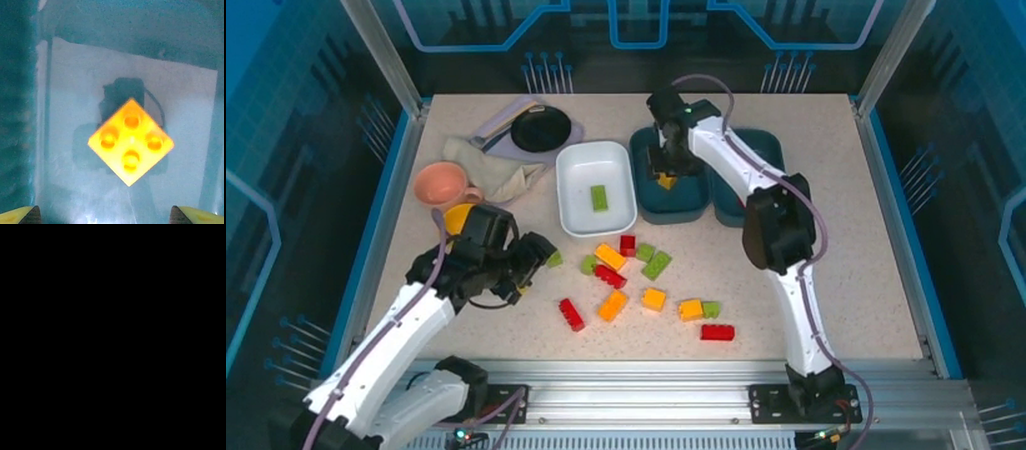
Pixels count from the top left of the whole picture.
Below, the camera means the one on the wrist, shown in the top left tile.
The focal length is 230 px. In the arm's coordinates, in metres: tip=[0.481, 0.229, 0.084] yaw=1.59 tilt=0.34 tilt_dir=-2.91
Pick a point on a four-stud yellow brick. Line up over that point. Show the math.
Four-stud yellow brick: pixel (130, 141)
Where the gripper would land: (112, 169)
Offset right in the image ≈ 0.011 m
Offset up in the image ≈ 0.028 m
Image right, in the arm's axes = (cos(yaw), sin(yaw)) = (cos(1.59), sin(1.59)) = (-0.019, 1.000)
Image up, in the arm's axes = (-sin(yaw), cos(yaw)) = (-1.000, -0.019)
Move = offset right * image right + offset up * image up = 0.011 * (-0.019, 1.000) + 0.028 * (-1.000, -0.019) = (-0.028, 0.010) m
Target = tip + move = (0.481, 0.229) + (-0.028, 0.010) = (0.453, 0.239) m
Distance to move = sqrt((-0.028)^2 + 0.010^2) = 0.030 m
Lined up already (within 0.02 m)? 0.030 >= 0.02, so no
